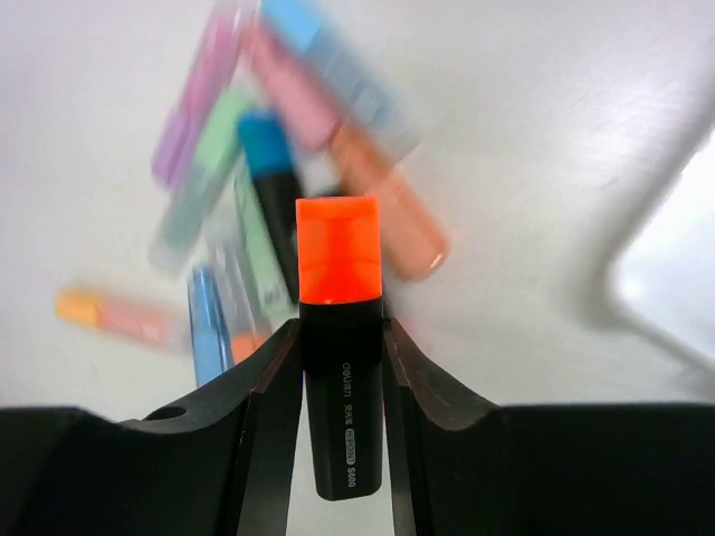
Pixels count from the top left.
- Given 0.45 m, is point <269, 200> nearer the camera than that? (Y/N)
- Y.
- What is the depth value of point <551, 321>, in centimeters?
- 19.4 cm.
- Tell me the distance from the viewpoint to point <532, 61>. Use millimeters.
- 194 mm.
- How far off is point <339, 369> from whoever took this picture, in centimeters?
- 13.7 cm.
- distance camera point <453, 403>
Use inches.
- 3.0 in.
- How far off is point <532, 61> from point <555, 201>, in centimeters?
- 6.3 cm.
